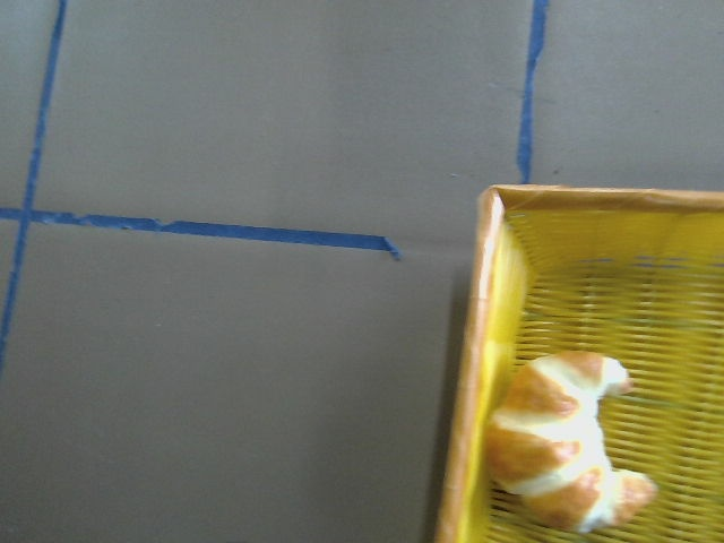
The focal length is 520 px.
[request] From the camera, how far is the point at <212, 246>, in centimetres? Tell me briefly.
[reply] The estimated depth of the point at <212, 246> from the camera is 38.5 cm.
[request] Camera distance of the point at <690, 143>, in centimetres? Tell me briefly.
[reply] From the viewpoint of this photo, the point at <690, 143> is 36.0 cm away.
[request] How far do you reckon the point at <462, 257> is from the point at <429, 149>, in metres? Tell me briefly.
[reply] The point at <462, 257> and the point at <429, 149> sit about 0.081 m from each other.
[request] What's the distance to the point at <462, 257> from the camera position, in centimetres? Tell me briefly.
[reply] The camera sees the point at <462, 257> at a depth of 36.3 cm.
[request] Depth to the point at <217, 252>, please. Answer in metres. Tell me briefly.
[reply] The distance from the camera to the point at <217, 252> is 0.384 m.
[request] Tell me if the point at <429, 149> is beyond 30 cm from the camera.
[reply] Yes.
